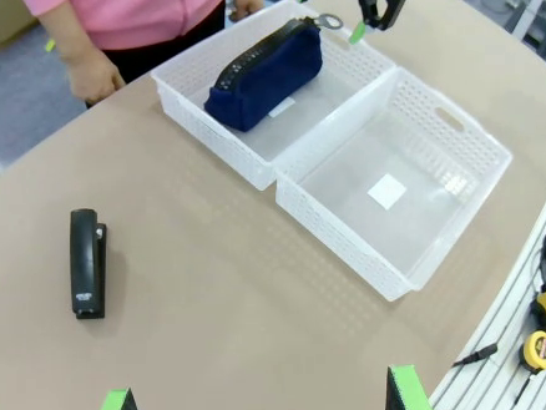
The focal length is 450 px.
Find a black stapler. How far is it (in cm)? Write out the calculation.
Position in the image: (86, 263)
Edge pixels: (88, 209), (88, 318)
Apparent span = 318 - 209 = 109 px
True span ~ 11.9 cm
Distance from the camera = focal length * true span / apparent span = 450 * 11.9 / 109 = 49.1 cm
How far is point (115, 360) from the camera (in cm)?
47.8
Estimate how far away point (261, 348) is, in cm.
49.3
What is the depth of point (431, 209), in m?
0.581
